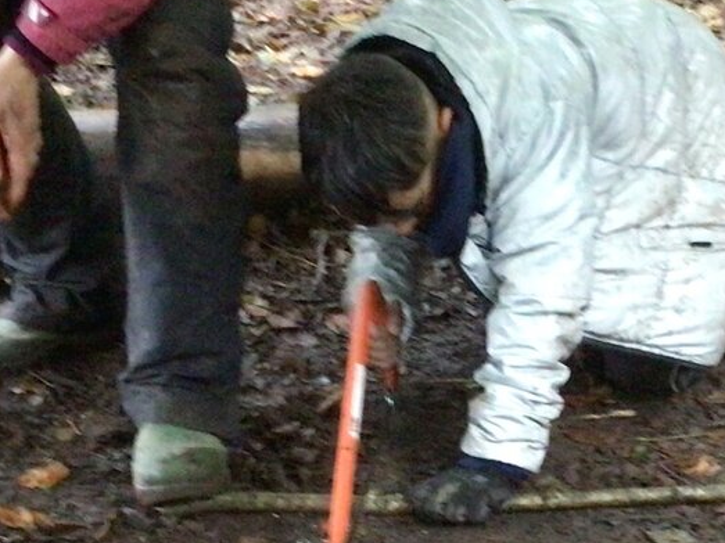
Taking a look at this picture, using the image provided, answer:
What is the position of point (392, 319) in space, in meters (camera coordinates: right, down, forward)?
(0.07, 0.10, 2.97)

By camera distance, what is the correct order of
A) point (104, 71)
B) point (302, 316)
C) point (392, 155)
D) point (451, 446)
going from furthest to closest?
point (104, 71) > point (302, 316) > point (451, 446) > point (392, 155)

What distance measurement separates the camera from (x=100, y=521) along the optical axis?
2796 mm

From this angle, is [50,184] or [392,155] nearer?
[392,155]

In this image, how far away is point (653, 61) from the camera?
3.06 metres

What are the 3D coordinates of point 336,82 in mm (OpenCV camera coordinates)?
(-44, -337, 2537)

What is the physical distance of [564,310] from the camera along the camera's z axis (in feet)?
8.86

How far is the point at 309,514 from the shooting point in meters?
2.83

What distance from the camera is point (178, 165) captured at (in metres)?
2.69

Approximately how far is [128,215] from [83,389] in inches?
25.8

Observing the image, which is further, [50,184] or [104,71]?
[104,71]

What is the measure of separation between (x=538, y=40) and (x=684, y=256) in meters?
0.58

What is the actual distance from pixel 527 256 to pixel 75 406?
1.12 metres

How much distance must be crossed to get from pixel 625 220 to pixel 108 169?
1377 mm

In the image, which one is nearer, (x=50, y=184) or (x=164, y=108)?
(x=164, y=108)

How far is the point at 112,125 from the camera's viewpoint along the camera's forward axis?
12.4 ft

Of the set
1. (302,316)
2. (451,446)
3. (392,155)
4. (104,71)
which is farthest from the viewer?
(104,71)

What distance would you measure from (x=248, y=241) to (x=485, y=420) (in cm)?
137

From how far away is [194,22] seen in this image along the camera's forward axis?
2.64m

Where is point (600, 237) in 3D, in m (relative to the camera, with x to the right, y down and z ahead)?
(0.52, -0.07, 3.03)

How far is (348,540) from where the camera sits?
108 inches

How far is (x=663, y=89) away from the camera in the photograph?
3.06 meters

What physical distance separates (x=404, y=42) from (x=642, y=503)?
1.05 m
